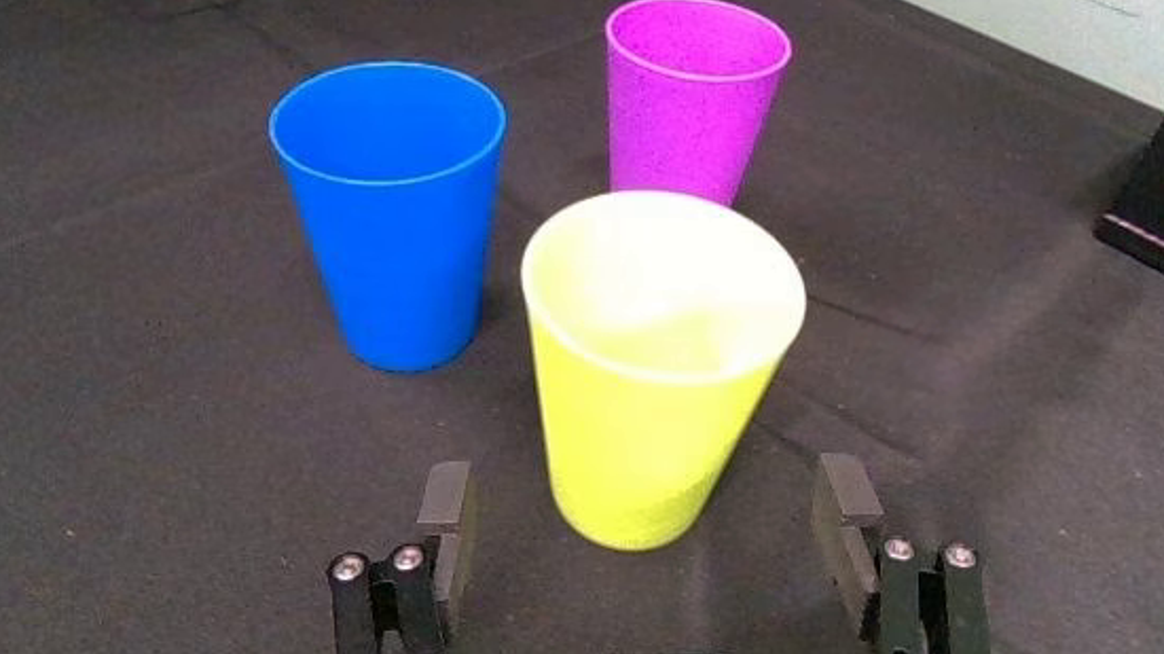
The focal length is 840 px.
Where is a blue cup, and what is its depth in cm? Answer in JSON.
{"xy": [392, 212], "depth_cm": 21.5}
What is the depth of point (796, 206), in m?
0.355
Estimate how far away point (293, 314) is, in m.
0.284
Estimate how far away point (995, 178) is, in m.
0.386
